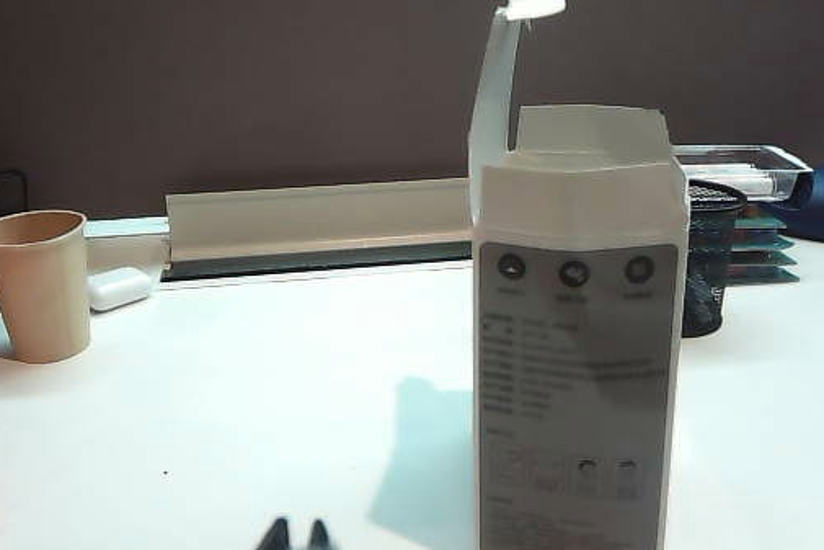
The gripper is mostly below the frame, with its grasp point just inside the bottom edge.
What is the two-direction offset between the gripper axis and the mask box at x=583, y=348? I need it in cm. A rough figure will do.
It's 9 centimetres right and 9 centimetres down.
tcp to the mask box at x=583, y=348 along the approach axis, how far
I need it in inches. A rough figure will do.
It's 6 inches.
